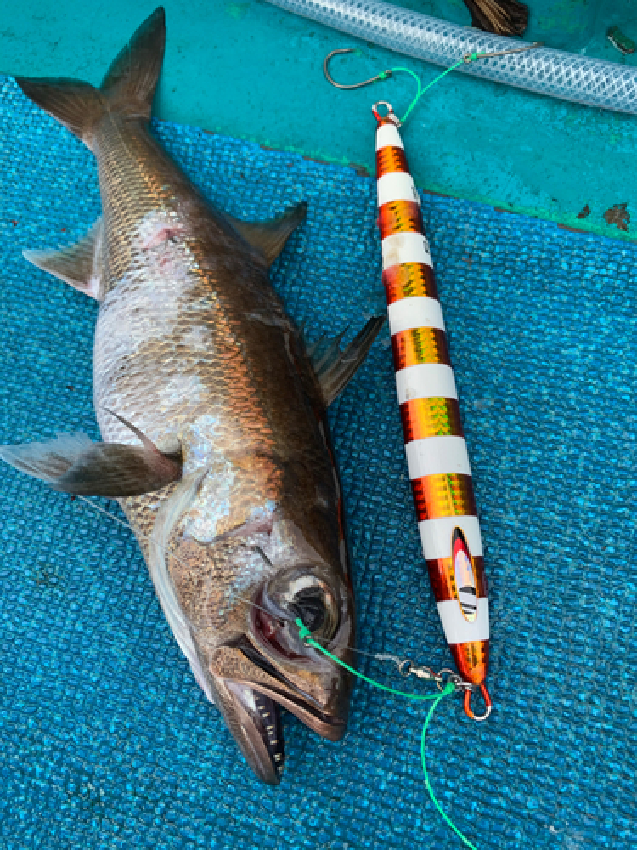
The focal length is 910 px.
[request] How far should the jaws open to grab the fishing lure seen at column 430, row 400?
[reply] Somewhere near 0.8 inches.
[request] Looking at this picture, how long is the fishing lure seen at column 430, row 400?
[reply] Looks like 9.6 inches.
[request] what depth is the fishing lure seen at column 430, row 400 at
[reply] Maybe 13.6 inches.
